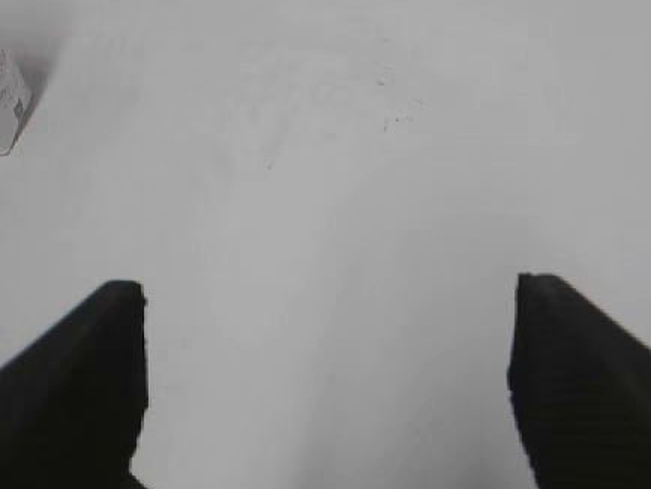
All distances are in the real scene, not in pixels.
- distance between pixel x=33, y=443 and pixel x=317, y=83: 16.2 in.
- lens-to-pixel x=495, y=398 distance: 14.2 in.
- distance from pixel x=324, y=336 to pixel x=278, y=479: 2.8 in.
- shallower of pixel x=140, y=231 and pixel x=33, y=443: Pixel x=33, y=443.
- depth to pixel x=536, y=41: 19.4 in.
